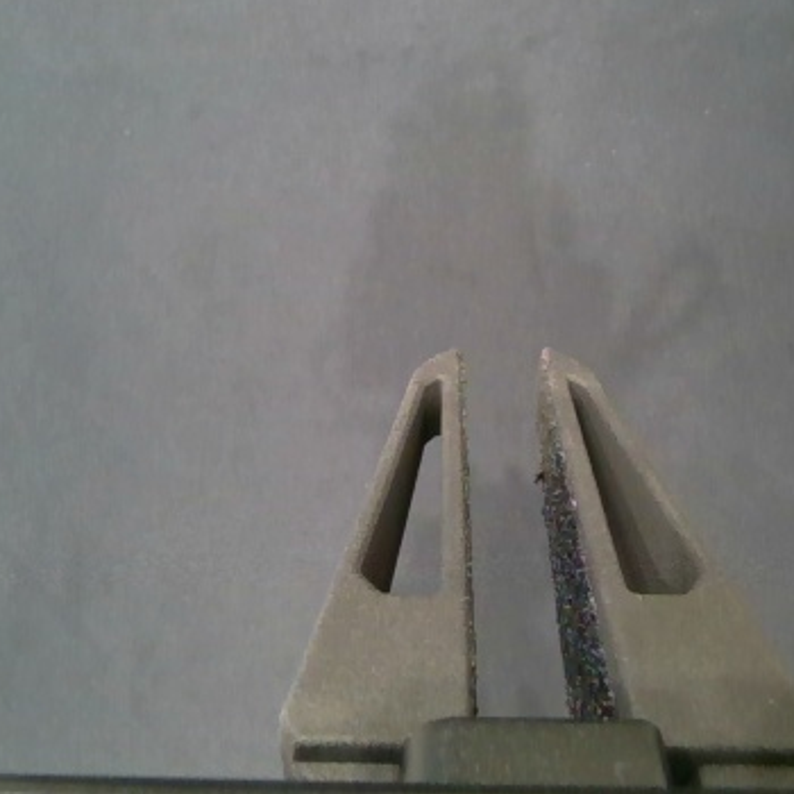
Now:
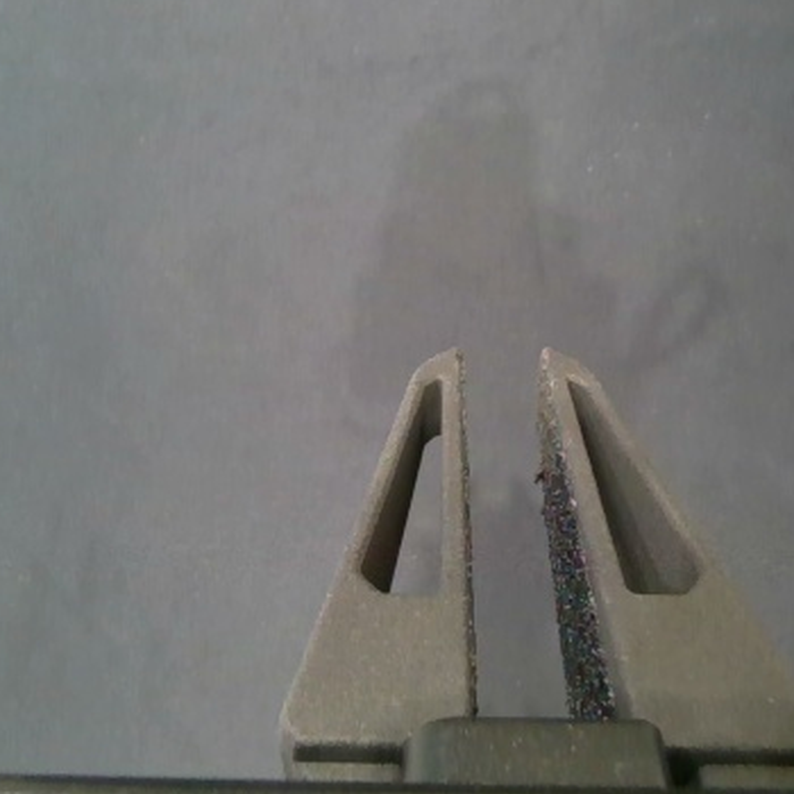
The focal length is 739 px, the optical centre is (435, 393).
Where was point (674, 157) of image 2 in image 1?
[674, 153]
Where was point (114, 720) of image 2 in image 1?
[103, 725]
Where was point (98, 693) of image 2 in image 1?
[86, 697]
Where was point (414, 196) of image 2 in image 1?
[407, 191]
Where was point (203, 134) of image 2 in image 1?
[190, 127]
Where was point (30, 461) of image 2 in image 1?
[15, 462]
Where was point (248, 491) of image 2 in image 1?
[238, 493]
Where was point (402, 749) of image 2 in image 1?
on the gripper
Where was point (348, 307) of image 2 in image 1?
[340, 305]
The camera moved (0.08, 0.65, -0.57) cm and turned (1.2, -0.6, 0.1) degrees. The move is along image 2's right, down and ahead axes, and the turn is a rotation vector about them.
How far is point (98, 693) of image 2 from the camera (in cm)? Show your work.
Same point in image 1: (86, 697)
Lens distortion: small
Corrected for the turn = (86, 697) rotated by (-1.2, 0.6, -0.1) degrees = (93, 714)
Parallax in y = 714 - 693 = 21 px
Pixels from centre = 714 - 393 = 321 px
Depth = (focal length · move down - pixels from centre · move ahead) / parallax = (739 · 0.65 - 321 · (-0.57)) / 21 = (480.35 - (-182.97)) / 21 = 663.32 / 21 = 31.6 cm
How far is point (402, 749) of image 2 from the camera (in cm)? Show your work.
Same point in image 1: it moves with the camera, so can't triangulate
Estimated depth ≈ 6.5 cm
